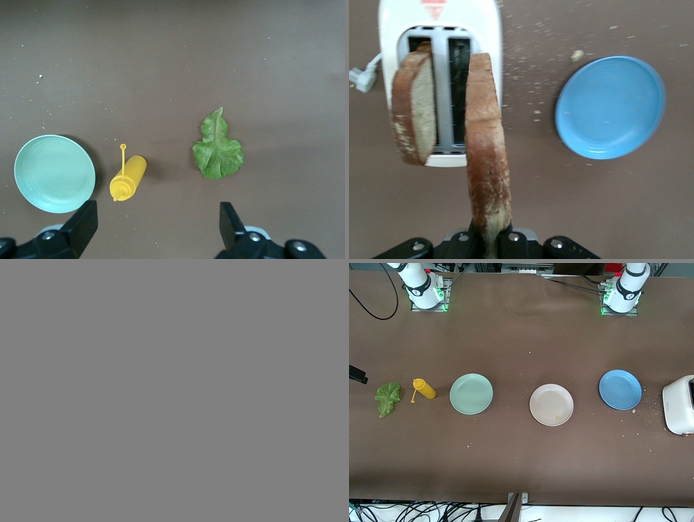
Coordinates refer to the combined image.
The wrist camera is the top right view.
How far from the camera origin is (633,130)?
1.657 feet

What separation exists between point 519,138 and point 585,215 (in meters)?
0.253

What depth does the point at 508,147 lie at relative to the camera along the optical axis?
49.9 centimetres

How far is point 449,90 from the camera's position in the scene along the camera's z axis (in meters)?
0.286

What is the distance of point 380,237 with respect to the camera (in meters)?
0.552

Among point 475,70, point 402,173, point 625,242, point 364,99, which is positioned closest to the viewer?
point 475,70

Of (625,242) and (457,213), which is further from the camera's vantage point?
(625,242)

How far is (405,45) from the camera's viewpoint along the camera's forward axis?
10.18 inches

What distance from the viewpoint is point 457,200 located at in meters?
0.535

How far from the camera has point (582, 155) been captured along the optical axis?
497mm

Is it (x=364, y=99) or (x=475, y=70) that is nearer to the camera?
(x=475, y=70)

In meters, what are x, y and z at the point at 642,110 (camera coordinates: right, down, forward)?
(0.228, -0.035, 0.491)

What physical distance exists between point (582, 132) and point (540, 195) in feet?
0.541

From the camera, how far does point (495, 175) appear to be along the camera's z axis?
0.365ft

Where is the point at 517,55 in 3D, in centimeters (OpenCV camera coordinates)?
(-0.6, -12.6, 43.0)

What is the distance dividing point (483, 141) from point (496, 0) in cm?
35.0

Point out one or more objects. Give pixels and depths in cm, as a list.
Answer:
- bread slice (487, 163): 11.0 cm

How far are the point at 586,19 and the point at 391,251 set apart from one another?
0.425m
